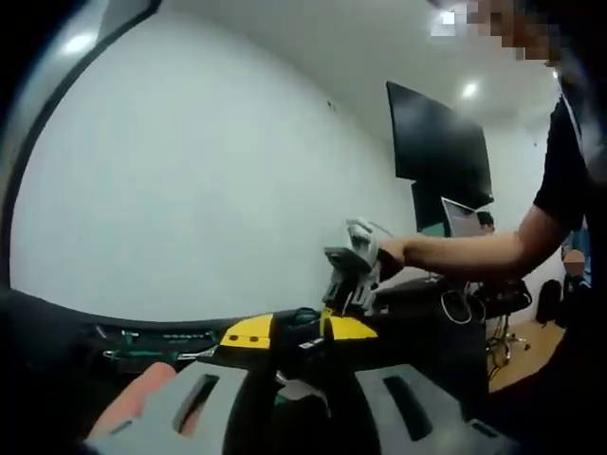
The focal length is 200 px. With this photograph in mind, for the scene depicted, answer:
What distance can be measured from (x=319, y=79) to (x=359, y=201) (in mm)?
1176

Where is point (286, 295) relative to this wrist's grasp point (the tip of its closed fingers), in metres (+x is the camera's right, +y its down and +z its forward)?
(-0.084, 0.238, 0.679)

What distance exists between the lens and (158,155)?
51.1 cm

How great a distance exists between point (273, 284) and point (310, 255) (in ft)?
0.84

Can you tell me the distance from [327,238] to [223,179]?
61.1cm

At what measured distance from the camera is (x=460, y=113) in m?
0.65

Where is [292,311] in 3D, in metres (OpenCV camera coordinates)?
(-0.059, 0.333, 0.737)

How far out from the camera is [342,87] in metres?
1.53

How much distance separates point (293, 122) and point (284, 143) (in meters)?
0.21

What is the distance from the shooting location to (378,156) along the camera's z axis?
6.460 feet

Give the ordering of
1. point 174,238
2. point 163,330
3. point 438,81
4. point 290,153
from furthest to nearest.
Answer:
point 438,81 → point 290,153 → point 174,238 → point 163,330

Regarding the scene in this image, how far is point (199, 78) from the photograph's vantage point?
64.9cm

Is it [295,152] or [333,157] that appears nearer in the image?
[295,152]

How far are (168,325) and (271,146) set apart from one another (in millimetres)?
865

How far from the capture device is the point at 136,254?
42.0 centimetres

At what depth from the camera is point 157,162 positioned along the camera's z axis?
0.51 metres

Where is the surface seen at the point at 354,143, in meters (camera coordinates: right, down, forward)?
(0.402, -0.715, 1.595)

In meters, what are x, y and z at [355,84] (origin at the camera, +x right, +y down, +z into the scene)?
(0.442, -1.315, 1.487)

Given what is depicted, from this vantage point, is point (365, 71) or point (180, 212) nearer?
point (180, 212)

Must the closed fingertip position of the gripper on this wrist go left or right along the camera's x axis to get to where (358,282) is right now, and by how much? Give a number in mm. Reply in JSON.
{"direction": "right", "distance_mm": 85}

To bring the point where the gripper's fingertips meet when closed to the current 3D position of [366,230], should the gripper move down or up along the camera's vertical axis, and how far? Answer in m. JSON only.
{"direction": "up", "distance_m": 0.044}

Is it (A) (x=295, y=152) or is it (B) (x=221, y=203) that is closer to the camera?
(B) (x=221, y=203)

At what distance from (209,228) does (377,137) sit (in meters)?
2.18

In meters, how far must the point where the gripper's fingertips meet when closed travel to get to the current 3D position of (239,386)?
0.08

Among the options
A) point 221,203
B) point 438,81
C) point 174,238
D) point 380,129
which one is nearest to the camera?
point 174,238

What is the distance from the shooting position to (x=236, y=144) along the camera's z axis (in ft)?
2.52

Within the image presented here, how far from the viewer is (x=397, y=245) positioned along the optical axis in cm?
35.5
